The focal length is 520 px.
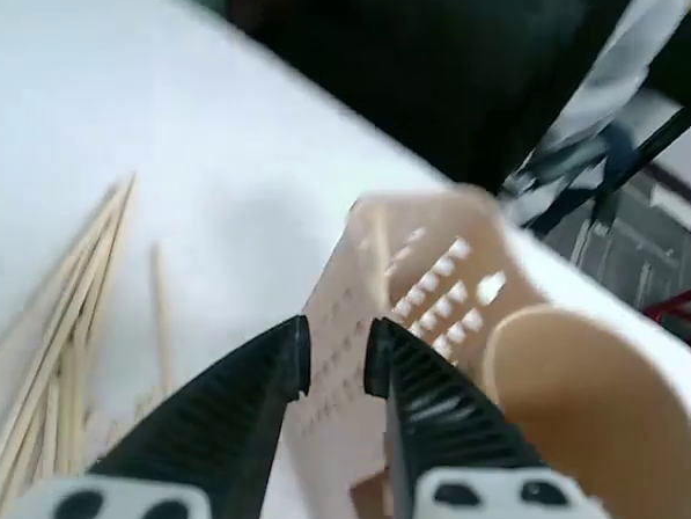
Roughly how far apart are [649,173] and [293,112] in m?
1.770

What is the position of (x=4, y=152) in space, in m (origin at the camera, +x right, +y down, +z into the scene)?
(-0.232, -0.073, 0.358)

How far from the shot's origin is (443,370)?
0.114m

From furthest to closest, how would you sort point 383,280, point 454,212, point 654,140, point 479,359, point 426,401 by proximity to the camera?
point 654,140, point 454,212, point 383,280, point 479,359, point 426,401

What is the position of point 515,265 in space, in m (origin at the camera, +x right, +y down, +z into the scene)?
(0.073, 0.003, 0.223)

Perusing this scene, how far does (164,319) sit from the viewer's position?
320 mm

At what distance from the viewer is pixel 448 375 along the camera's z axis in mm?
112

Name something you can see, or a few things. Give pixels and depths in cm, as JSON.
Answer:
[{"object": "paper cup", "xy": [580, 406], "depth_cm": 19.4}, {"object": "basket", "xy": [429, 279], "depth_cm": 27.0}]

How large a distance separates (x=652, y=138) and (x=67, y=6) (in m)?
1.573

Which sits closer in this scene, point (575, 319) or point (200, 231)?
point (575, 319)

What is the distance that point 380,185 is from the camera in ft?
1.457

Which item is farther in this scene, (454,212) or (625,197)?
(625,197)

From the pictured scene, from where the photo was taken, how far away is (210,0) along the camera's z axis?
1.079 m

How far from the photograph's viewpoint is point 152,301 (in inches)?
12.78

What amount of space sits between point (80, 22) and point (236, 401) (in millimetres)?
471

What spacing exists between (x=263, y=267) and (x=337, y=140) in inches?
6.13

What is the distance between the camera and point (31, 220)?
0.334 metres

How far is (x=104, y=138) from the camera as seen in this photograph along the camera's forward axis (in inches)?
15.33
